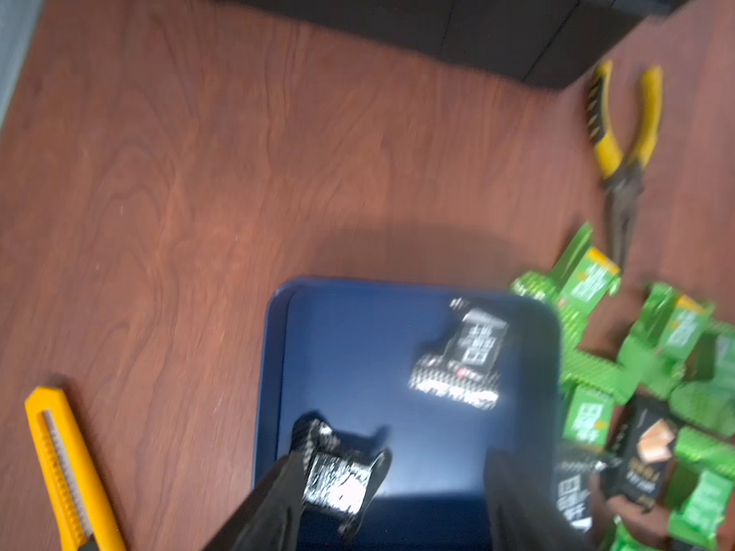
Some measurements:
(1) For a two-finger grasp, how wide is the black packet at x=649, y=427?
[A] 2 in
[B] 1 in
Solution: [A]
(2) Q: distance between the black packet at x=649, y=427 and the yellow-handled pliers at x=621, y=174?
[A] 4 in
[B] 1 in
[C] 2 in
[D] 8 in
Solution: [D]
